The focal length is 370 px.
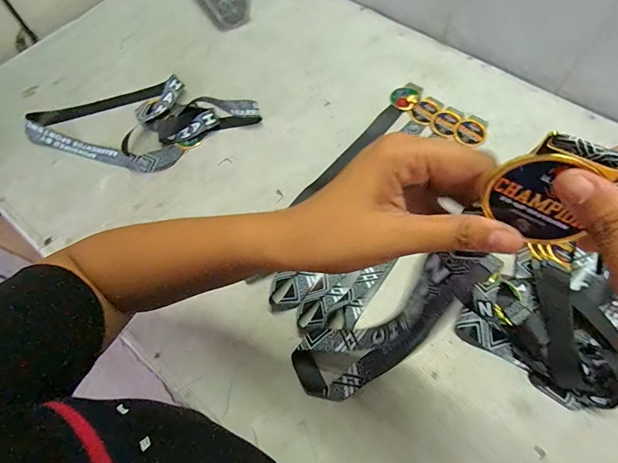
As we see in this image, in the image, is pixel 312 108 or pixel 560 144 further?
pixel 312 108

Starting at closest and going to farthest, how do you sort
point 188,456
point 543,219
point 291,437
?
point 543,219 < point 188,456 < point 291,437

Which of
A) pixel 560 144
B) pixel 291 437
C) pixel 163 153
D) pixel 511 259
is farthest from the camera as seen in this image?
pixel 163 153

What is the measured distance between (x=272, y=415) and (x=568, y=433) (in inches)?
12.60

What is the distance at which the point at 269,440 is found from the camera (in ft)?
1.331

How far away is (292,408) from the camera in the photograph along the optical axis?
0.421m

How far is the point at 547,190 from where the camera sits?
16.2 centimetres

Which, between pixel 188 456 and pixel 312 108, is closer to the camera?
pixel 188 456

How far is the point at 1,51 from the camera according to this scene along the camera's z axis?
72.2 cm

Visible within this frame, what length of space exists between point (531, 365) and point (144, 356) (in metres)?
0.453

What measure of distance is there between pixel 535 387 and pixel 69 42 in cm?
95.8

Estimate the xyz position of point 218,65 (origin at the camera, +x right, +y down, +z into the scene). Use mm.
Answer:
(-165, -303, 679)

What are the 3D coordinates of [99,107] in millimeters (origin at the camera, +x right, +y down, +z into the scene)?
(-364, -215, 645)

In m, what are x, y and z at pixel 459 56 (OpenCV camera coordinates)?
(0.259, -0.302, 0.642)

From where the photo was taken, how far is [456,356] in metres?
0.432

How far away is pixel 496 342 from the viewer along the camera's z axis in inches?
17.16

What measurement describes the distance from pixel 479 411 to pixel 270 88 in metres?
0.559

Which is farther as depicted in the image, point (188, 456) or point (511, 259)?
point (511, 259)

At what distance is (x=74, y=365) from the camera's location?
0.957ft

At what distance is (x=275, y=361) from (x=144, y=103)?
487 mm

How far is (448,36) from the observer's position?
0.647m

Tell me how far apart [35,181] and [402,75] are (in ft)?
2.028

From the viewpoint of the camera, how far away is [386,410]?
1.358 feet
